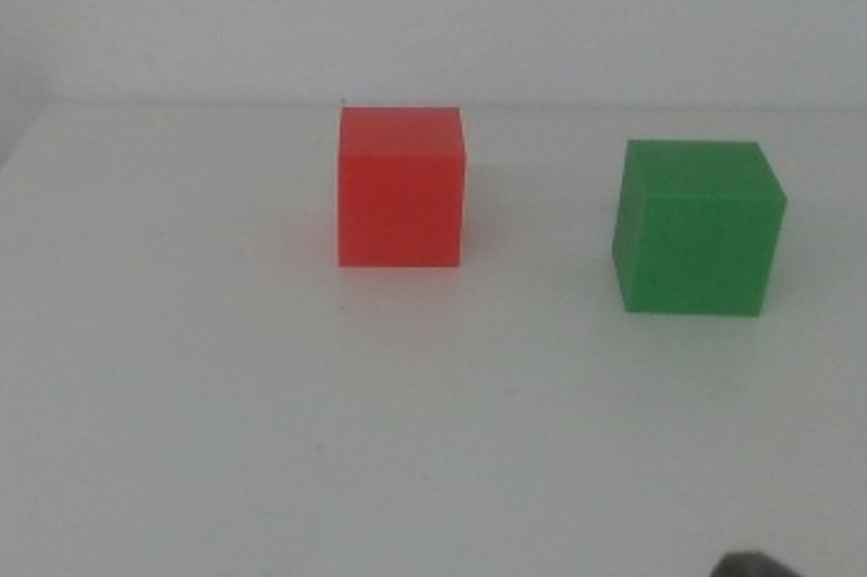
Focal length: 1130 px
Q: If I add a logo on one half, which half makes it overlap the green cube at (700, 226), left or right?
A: right
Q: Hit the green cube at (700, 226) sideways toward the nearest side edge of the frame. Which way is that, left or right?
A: right
